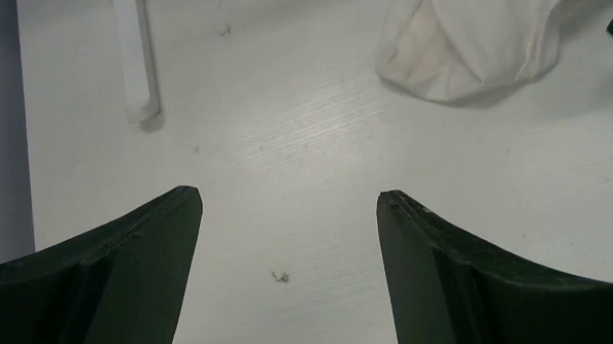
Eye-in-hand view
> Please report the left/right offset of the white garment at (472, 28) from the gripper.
15.1 centimetres right, more or less.
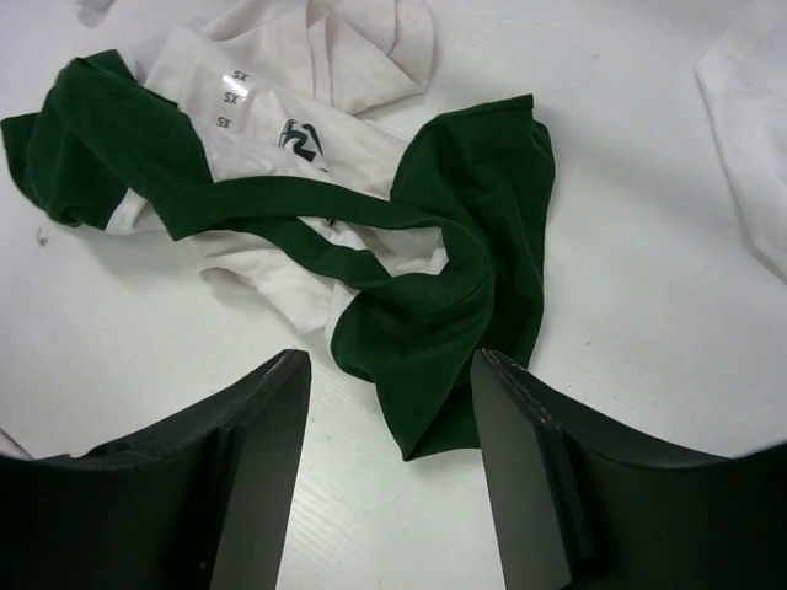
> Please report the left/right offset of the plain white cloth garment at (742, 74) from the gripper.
24.1 centimetres right, more or less.
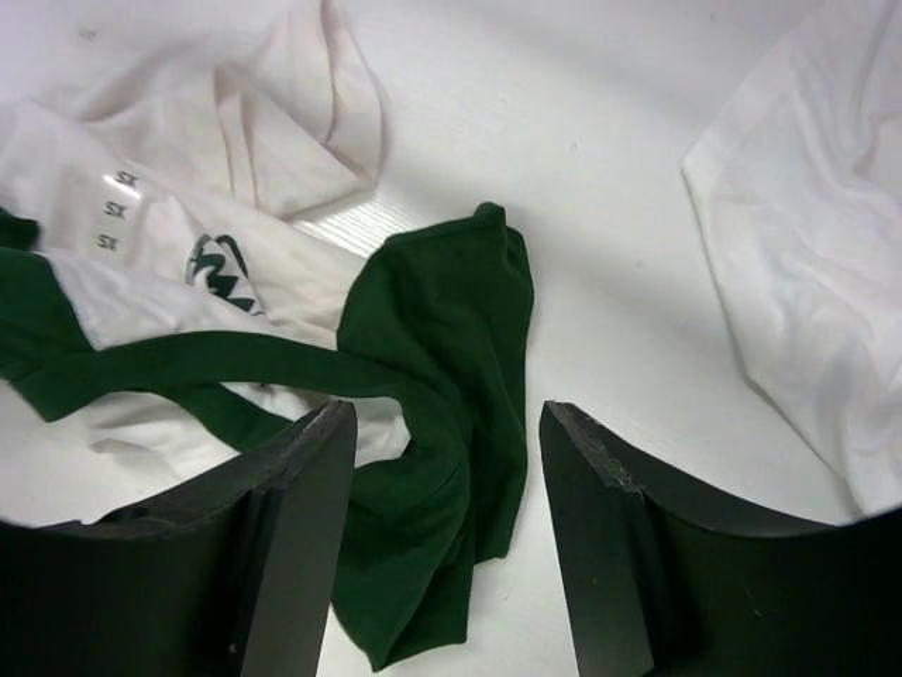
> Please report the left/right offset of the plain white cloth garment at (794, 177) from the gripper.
21.1 centimetres right, more or less.
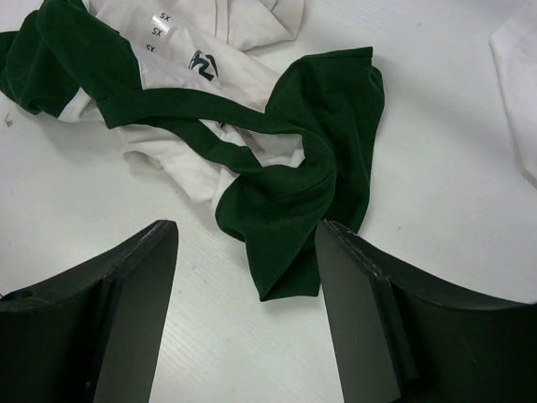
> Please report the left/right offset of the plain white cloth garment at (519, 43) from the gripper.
26.4 centimetres right, more or less.
